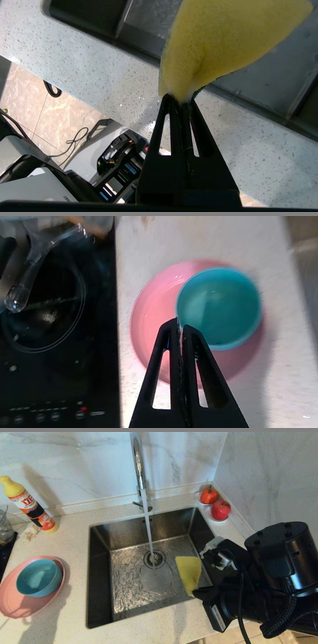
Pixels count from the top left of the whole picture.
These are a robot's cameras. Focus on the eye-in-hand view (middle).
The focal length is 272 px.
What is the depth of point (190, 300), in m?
0.41
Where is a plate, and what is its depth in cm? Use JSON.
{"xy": [151, 325], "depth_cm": 43.1}
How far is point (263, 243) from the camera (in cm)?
42.0
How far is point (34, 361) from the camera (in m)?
0.48
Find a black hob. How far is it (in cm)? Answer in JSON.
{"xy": [44, 361], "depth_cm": 47.4}
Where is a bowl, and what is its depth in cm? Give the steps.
Position in the image: (219, 308)
Endpoints: (187, 281), (253, 331)
Size in pixels = √((253 − 187)² + (331 − 281)²) = 83 px
Real size ≈ 11.6 cm
Depth = focal length × real size ÷ size in pixels = 272 × 11.6 ÷ 83 = 38.0 cm
